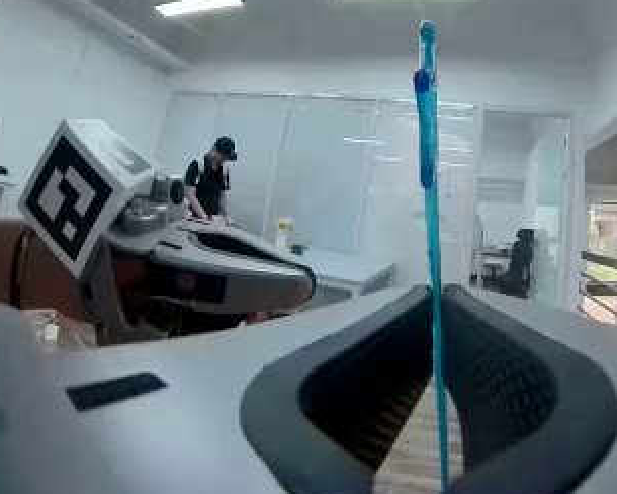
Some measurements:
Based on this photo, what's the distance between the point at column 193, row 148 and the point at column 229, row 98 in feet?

Roughly 2.6 feet in a straight line.

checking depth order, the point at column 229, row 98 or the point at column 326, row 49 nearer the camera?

The point at column 326, row 49, by the look of it.

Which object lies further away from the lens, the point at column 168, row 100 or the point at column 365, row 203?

The point at column 168, row 100 is more distant.

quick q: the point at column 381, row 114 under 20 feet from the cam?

Yes.

